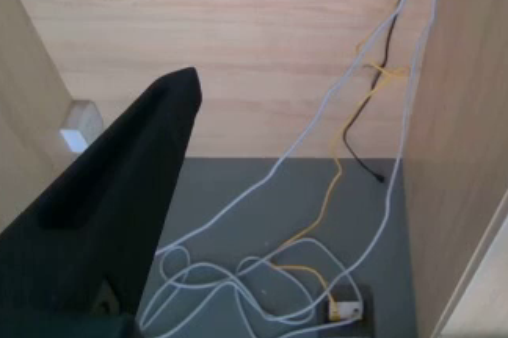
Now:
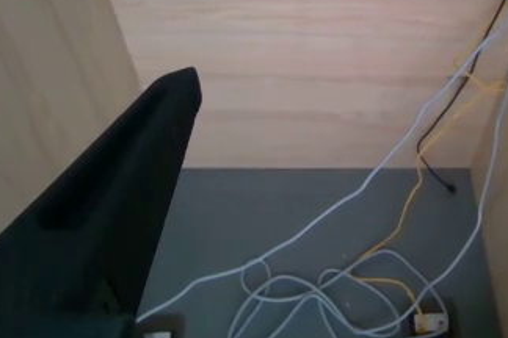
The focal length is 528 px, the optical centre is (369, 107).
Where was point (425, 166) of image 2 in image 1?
[352, 156]
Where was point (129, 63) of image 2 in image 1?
[44, 53]
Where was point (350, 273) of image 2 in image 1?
[269, 260]
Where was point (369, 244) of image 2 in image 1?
[291, 233]
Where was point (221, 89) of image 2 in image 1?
[139, 77]
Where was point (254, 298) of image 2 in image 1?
[171, 284]
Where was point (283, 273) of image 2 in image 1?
[202, 260]
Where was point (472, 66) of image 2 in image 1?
[385, 55]
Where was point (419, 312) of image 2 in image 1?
[331, 299]
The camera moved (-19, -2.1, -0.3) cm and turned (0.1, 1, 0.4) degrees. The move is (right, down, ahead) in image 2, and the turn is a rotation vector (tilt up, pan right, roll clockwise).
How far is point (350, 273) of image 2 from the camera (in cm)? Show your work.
Match in image 1: (269, 260)
Lens distortion: small
With the camera's turn undone = (269, 260) rotated by (-0.1, -1, -0.4) degrees = (260, 262)
Shift in x = 260 - 350 = -90 px
Pixels from centre = 260 - 369 = -109 px
Depth = (focal length · move right - pixels from centre · move ahead) / shift = (528 · (-19) - (-109) · (-0.3)) / (-90) = (-10032 - 32.7) / (-90) = -10064.7 / (-90) = 111.8 cm
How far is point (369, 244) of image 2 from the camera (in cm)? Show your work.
Match in image 1: (291, 233)
Lens distortion: small
With the camera's turn undone = (291, 233) rotated by (-0.1, -1, -0.4) degrees = (282, 235)
Shift in x = 282 - 369 = -87 px
Pixels from centre = 282 - 369 = -87 px
Depth = (focal length · move right - pixels from centre · move ahead) / shift = (528 · (-19) - (-87) · (-0.3)) / (-87) = (-10032 - 26.1) / (-87) = -10058.1 / (-87) = 115.6 cm
